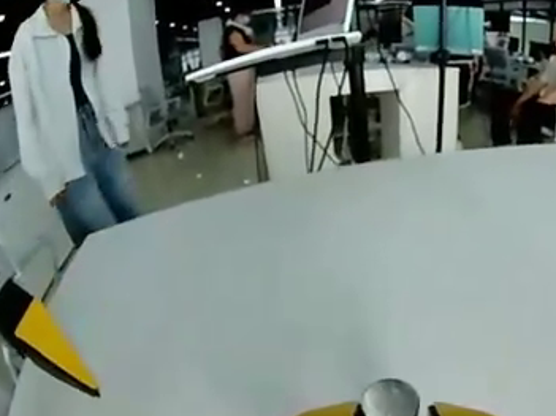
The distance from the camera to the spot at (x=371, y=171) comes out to 41.7 cm.
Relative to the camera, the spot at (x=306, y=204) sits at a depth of 36.6 cm.
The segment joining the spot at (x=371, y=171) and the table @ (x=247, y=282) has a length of 23.3 cm.
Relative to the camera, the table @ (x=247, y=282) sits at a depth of 26.8 cm.
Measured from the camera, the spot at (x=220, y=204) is 41.1 cm away.
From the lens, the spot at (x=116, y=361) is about 21.8 cm away.
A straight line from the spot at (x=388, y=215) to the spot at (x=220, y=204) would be 20.4 cm long.
